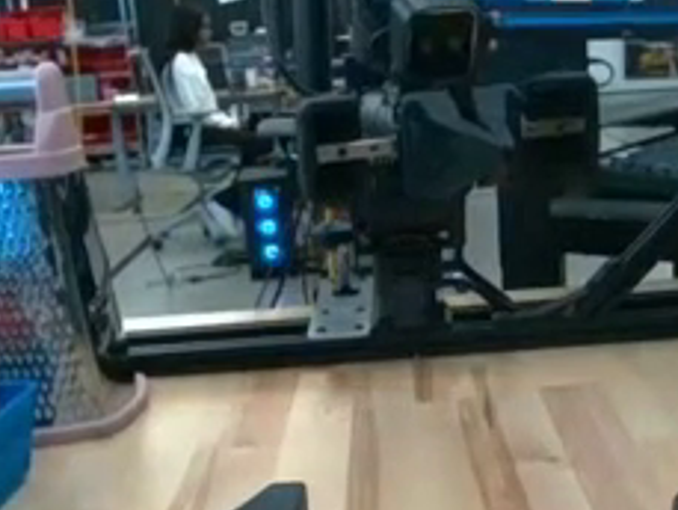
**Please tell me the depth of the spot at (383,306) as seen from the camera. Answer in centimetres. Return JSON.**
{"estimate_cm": 65.0}

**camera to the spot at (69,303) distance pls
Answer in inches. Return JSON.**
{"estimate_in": 25.7}

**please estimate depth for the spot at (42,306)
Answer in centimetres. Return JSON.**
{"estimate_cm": 65.0}

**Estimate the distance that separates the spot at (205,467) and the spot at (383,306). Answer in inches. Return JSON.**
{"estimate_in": 8.5}

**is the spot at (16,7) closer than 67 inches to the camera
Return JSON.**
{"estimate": false}

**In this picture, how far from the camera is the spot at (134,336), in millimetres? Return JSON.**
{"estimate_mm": 651}

